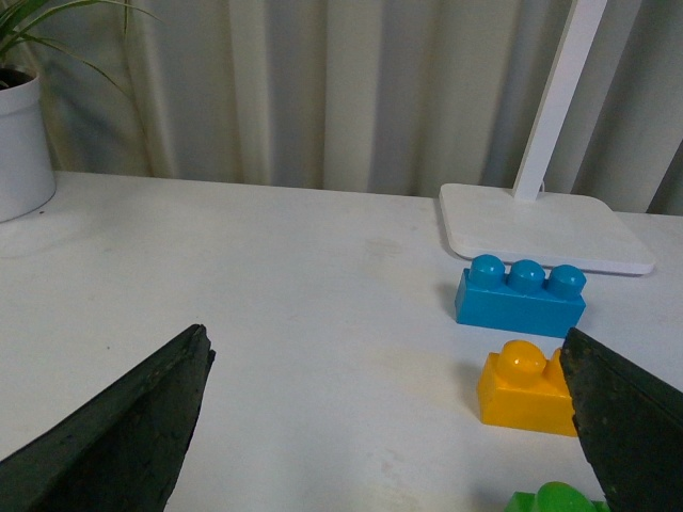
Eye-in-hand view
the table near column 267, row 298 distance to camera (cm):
38.4
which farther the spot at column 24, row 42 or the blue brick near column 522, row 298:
spot at column 24, row 42
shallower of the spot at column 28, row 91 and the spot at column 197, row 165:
spot at column 28, row 91
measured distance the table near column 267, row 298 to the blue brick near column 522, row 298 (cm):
21.6
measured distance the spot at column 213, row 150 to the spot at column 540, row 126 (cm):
44.0
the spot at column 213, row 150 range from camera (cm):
62.6
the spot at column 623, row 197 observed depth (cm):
60.7
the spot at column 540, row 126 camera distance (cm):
48.8
